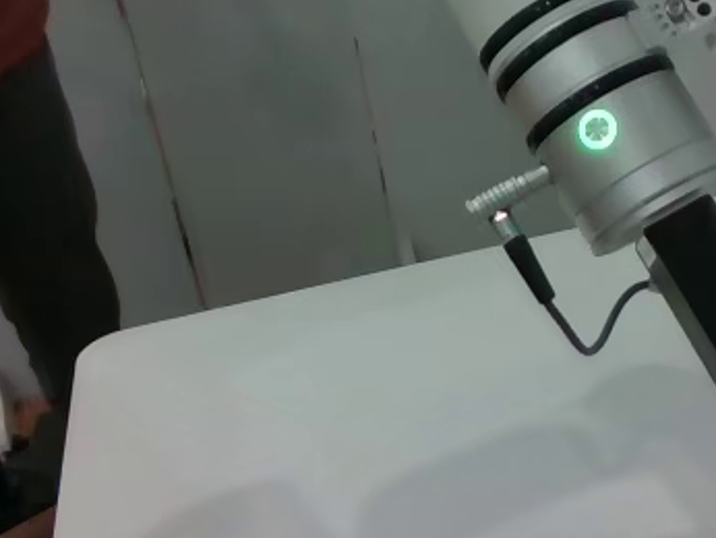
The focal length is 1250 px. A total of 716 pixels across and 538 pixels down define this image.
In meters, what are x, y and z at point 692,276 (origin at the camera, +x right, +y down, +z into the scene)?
(0.113, 0.003, 0.418)

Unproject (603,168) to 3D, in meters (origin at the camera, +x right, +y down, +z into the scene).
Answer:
(0.083, -0.034, 0.420)

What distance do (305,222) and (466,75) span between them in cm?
38.8

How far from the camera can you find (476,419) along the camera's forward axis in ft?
2.06

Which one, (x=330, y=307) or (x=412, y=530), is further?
(x=330, y=307)

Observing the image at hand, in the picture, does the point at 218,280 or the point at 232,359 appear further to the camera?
the point at 218,280

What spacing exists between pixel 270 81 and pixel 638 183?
1.76 metres

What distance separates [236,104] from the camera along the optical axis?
84.31 inches

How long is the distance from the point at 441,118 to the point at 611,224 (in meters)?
1.79

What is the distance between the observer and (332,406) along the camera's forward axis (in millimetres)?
662

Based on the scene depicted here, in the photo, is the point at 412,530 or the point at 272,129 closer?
the point at 412,530

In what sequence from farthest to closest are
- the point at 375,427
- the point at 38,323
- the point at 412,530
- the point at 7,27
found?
the point at 38,323
the point at 7,27
the point at 375,427
the point at 412,530

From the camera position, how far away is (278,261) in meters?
2.27

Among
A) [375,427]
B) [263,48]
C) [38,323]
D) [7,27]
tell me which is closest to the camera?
[375,427]

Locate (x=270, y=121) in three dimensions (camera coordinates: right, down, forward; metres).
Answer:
(-0.151, -0.255, 2.158)

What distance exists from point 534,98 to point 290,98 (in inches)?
68.53

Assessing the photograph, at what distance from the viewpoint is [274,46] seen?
2107 mm

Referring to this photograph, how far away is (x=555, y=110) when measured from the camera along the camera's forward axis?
16.78 inches

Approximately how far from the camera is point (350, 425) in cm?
64.2

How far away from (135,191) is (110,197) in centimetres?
4.3

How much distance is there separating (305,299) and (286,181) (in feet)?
4.71

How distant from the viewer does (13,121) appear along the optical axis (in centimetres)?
145.6

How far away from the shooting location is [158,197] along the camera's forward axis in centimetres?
219.2
